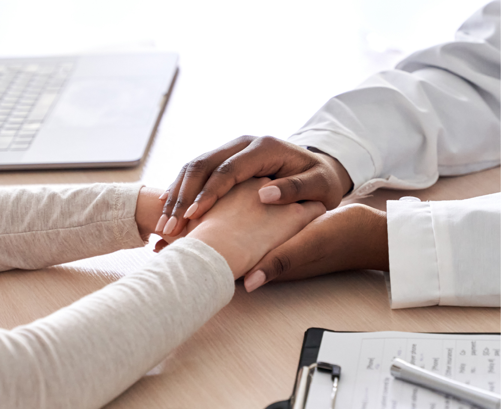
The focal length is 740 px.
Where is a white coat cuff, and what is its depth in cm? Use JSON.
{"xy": [412, 255], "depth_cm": 73.5}
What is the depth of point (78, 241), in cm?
82.2
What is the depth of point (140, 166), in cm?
101.5
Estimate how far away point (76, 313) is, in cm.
65.0
